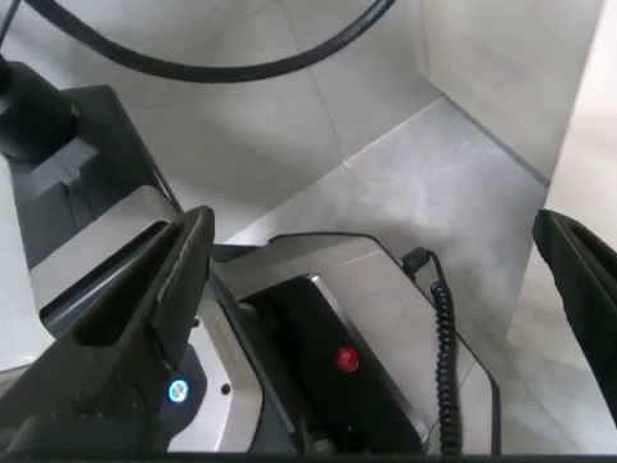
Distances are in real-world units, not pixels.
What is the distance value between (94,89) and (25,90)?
0.09 metres

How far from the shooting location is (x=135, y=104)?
62.7 centimetres

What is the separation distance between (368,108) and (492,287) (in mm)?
401

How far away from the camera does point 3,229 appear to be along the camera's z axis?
2.234 feet

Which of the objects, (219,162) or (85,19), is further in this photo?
(219,162)

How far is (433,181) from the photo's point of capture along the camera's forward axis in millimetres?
835

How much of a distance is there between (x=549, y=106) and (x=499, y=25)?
126 millimetres

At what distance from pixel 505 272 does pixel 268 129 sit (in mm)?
482

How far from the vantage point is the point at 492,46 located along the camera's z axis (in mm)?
568

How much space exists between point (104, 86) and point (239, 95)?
0.707ft

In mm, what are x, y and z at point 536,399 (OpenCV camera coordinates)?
(335, 247, 586)

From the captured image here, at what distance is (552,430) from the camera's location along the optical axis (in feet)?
1.84

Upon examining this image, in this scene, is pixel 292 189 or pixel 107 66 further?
pixel 292 189

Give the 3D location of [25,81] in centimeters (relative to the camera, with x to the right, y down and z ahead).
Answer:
(-26.7, -14.2, 42.2)

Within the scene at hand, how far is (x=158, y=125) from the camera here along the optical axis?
0.67 metres

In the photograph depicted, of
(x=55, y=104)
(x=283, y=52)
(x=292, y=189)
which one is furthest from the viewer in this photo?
(x=292, y=189)

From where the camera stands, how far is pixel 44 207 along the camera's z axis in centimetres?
43.2

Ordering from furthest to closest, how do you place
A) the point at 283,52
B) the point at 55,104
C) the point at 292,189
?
the point at 292,189
the point at 283,52
the point at 55,104

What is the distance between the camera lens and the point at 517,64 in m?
0.54

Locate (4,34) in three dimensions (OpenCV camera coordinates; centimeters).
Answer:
(-34.6, -22.7, 51.2)

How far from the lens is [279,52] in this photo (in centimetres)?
65.0

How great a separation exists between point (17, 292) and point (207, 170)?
1.300 ft

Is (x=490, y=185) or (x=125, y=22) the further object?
(x=490, y=185)
